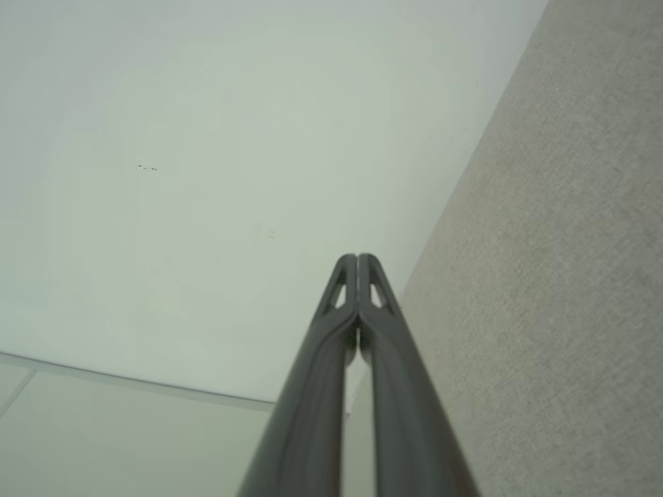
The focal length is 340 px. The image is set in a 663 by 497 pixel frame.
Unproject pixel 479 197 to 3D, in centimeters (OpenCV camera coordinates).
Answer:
(14.9, -5.2, 32.8)

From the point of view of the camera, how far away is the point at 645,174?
15.3 centimetres

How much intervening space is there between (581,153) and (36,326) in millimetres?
1172

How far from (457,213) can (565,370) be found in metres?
0.225

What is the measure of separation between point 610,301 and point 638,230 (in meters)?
0.038

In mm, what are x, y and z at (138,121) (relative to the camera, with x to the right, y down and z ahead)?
(-341, -225, 610)

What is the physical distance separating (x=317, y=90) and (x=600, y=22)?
1.336ft

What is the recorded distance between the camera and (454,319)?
1.043 feet

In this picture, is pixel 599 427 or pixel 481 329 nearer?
pixel 599 427

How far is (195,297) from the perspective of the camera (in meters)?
0.844

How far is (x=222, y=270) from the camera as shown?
0.790 m

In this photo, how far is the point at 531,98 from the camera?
274 millimetres

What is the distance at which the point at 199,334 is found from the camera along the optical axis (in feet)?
3.024

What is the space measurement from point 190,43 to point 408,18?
333 millimetres

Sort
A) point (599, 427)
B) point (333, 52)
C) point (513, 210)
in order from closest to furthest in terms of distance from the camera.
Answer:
1. point (599, 427)
2. point (513, 210)
3. point (333, 52)

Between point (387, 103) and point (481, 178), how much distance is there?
268 mm

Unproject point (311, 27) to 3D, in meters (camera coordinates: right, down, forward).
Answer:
(-0.030, -0.328, 0.492)

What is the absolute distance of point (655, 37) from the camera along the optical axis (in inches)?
6.31

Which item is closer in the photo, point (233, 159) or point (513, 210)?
point (513, 210)

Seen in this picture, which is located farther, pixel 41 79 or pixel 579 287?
pixel 41 79

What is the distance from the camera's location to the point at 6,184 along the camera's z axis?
69.5 cm

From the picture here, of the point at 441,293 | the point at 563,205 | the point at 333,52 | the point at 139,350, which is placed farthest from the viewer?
the point at 139,350

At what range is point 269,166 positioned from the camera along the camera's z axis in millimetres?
630
